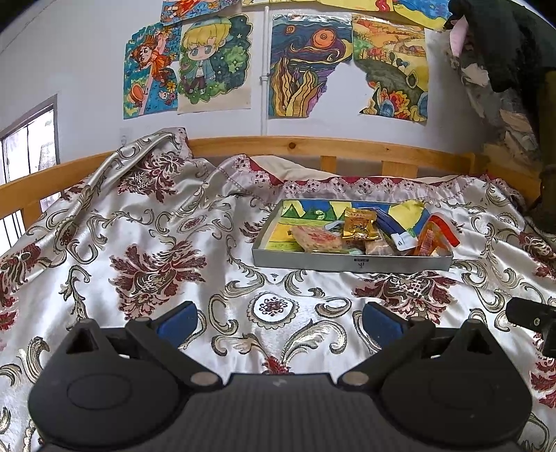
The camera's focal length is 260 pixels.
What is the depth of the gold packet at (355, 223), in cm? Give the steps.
Real size ≈ 5.5 cm
Opposite edges: (344, 223), (374, 224)
Size in pixels = sqrt((374 - 344)^2 + (224 - 223)^2) = 30 px
Distance = focal length * real size / size in pixels = 260 * 5.5 / 30 = 47.7 cm
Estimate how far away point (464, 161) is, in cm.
66.2
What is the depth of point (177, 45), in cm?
65.3
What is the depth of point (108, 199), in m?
0.428
